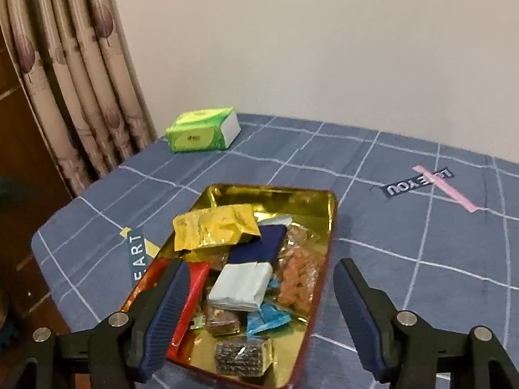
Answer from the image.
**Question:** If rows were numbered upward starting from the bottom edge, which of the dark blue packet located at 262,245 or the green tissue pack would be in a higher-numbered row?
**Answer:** the green tissue pack

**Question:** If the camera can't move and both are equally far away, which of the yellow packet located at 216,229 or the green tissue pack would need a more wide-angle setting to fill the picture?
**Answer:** the green tissue pack

